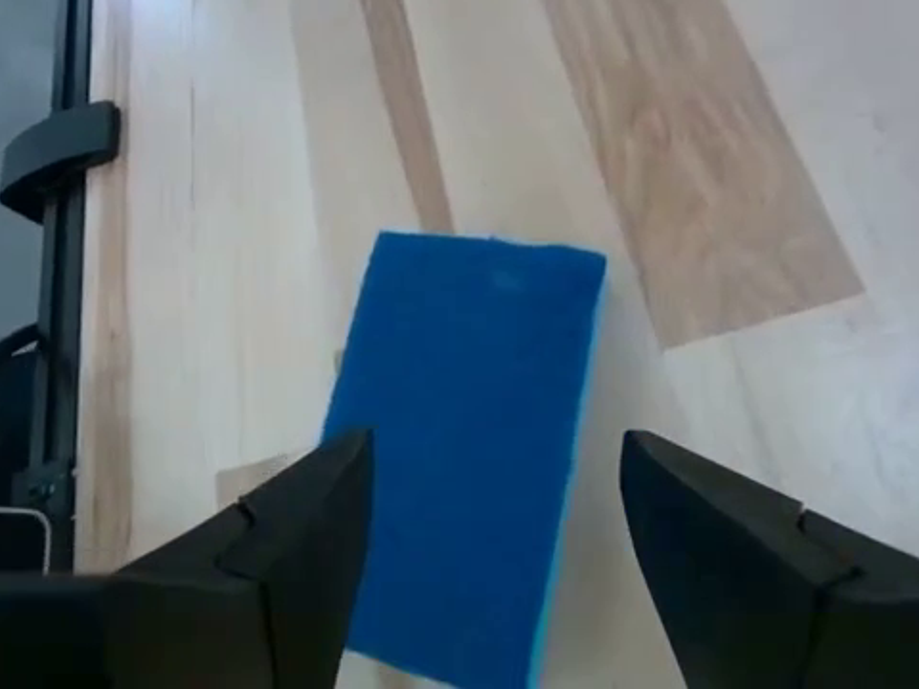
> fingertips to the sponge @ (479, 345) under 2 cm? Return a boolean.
false
